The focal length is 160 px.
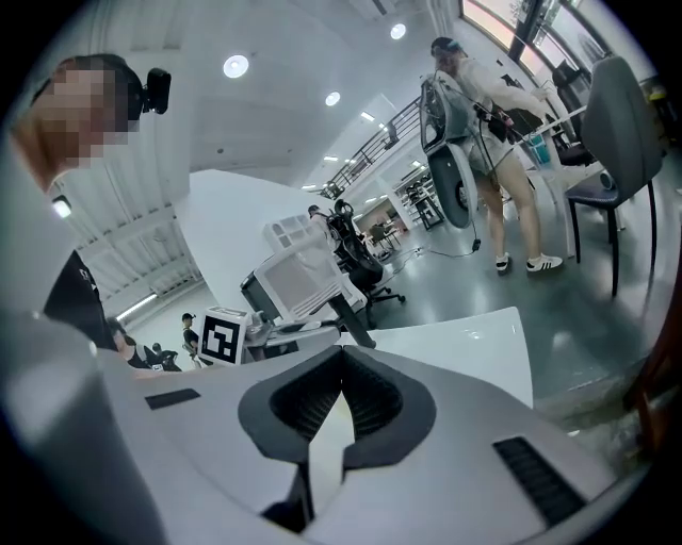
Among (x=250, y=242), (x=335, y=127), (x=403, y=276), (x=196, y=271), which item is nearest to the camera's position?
(x=403, y=276)

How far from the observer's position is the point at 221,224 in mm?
2214

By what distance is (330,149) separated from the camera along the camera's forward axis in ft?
20.917

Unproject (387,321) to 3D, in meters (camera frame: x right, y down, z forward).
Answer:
(0.402, 0.498, 1.372)

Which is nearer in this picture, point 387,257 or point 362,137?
point 387,257

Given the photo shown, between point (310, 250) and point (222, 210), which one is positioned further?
point (222, 210)

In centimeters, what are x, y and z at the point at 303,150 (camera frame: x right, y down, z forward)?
(-170.2, -503.4, 600.6)

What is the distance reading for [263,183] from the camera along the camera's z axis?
3254 millimetres

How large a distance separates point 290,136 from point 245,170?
222.4 centimetres

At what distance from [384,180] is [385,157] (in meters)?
0.883

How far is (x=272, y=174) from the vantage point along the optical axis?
251.42 inches

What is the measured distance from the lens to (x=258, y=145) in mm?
4649

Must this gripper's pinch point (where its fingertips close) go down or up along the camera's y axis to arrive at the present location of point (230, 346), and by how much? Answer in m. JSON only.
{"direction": "down", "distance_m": 0.047}

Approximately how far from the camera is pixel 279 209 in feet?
10.653

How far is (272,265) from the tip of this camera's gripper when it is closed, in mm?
775

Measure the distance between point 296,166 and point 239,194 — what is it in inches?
204.71

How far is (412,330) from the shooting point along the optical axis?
36.3 cm

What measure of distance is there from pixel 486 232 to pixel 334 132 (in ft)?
22.867

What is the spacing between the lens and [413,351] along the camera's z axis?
12.22 inches

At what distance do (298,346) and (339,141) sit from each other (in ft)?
26.533

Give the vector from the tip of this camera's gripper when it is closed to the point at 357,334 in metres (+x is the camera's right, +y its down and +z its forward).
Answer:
(0.047, 0.127, 0.297)

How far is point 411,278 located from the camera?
1.875 m

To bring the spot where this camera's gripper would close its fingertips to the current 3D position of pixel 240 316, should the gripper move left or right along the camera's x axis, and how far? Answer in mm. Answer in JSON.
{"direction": "left", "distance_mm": 126}

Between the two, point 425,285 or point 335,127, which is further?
point 335,127

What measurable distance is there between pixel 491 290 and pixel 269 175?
8.170 metres

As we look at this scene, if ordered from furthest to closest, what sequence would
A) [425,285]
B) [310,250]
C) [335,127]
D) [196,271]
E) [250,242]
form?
[335,127], [196,271], [250,242], [425,285], [310,250]

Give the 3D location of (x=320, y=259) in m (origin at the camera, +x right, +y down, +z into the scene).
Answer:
(-0.133, -0.044, 0.953)
